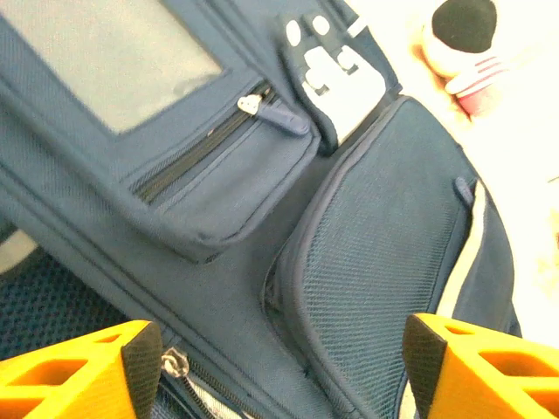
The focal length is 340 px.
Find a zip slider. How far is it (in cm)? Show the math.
Location: (282, 118)
Edges: (240, 98), (307, 131)
Apparent span = √((307 − 240)² + (131 − 98)²) = 75 px
Actual span ≈ 4.1 cm
Depth = focal length × actual span / apparent span = 340 × 4.1 / 75 = 18.6 cm
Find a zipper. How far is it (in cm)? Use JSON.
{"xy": [177, 366], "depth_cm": 13.1}
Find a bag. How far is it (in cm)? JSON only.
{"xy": [72, 174], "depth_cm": 12.0}
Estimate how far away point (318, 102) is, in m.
0.213
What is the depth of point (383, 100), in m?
0.287
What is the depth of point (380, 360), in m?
0.159
